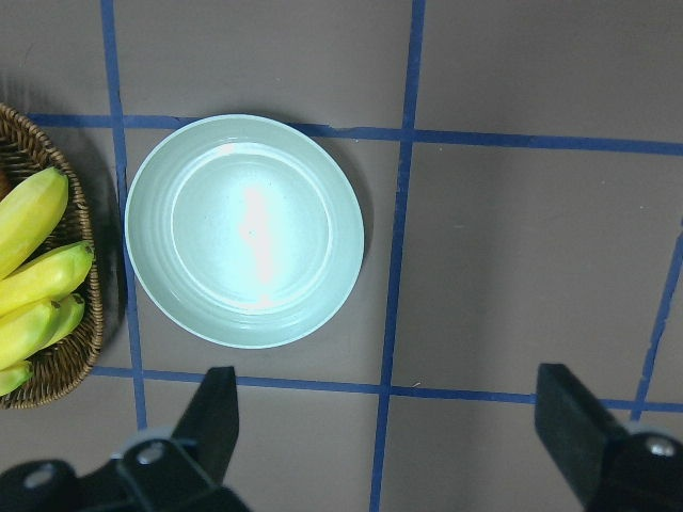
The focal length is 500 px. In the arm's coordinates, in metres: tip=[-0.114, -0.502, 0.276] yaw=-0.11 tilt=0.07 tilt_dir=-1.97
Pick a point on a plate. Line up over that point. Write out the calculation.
Plate: at (245, 221)
Spot straight below the gripper: (376, 212)
Error right in the image ≈ -0.110 m
Error up in the image ≈ -0.005 m
Image right, in the arm's axes = (cos(yaw), sin(yaw)) = (cos(-0.11), sin(-0.11)) = (0.994, -0.110)
Image up, in the arm's axes = (-sin(yaw), cos(yaw)) = (0.110, 0.994)
Move = error right × image right + error up × image up = -0.110 × (0.994, -0.110) + (-0.005) × (0.110, 0.994) = (-0.110, 0.007) m
New position = tip + move = (-0.114, -0.502) + (-0.110, 0.007) = (-0.224, -0.495) m
Distance to move = √((-0.110)² + 0.007²) = 0.110 m
Lined up before moving (within 0.02 m)? 0.110 ≥ 0.02, so no
